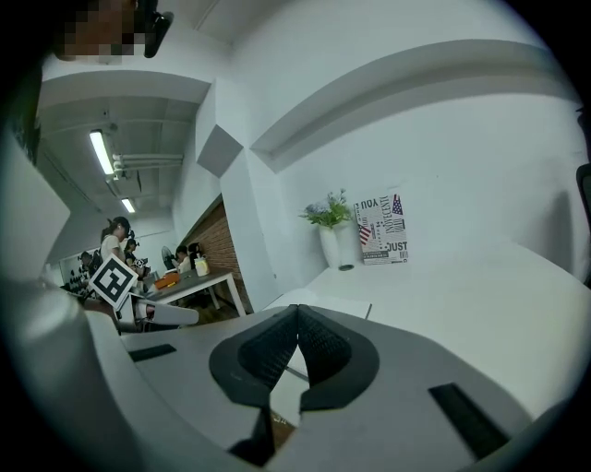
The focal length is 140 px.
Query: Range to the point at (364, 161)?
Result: ~0.510 m
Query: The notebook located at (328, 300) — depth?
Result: ~0.356 m
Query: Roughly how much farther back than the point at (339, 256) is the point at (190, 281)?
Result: ~0.468 m
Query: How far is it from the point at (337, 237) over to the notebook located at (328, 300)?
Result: ~0.357 m
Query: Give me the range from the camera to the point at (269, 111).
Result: ~0.554 m
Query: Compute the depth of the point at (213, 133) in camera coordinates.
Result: ~0.607 m
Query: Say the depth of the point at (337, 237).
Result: ~0.649 m
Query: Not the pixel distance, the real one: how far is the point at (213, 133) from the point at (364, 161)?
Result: ~0.807 m
